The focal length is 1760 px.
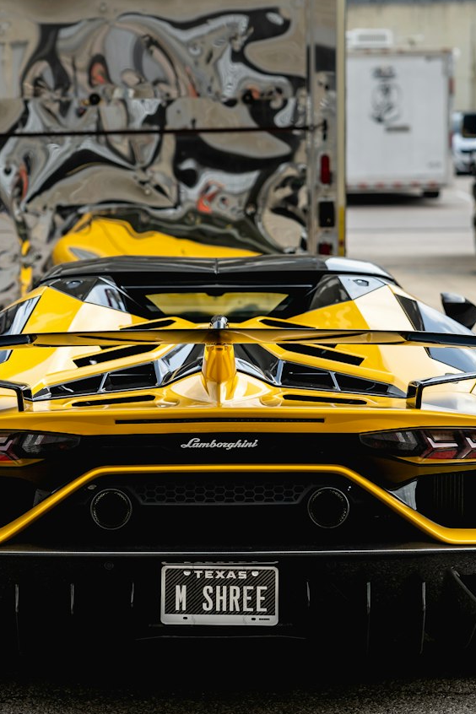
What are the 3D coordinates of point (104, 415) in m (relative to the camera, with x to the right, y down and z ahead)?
(-0.36, 0.16, 4.71)

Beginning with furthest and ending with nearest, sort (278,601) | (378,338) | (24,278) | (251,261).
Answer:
(24,278) > (251,261) > (378,338) > (278,601)

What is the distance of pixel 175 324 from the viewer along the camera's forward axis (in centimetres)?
586

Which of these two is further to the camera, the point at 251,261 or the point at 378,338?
the point at 251,261

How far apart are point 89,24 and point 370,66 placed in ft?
82.7

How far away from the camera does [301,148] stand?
9.91 m

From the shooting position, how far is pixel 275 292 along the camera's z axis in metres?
6.21

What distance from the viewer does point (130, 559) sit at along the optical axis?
4.64 meters

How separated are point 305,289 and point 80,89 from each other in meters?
4.04

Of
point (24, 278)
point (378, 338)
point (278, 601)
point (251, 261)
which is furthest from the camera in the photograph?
point (24, 278)

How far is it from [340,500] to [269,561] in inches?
10.1

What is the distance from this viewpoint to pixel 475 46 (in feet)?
209

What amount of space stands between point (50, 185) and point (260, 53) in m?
1.40

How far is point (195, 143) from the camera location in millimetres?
9930

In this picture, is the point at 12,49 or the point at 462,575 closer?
the point at 462,575

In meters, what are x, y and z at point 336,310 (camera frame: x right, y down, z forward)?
(0.33, -0.16, 5.94)

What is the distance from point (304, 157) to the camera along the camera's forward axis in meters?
9.92

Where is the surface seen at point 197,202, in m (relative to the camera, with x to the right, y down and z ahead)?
(-0.23, -0.88, 9.98)

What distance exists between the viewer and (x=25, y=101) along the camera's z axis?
9924 mm

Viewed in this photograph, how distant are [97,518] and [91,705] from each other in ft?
1.99

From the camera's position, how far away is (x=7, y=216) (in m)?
10.0

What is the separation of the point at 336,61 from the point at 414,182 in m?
25.5

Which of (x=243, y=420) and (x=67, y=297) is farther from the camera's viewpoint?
(x=67, y=297)
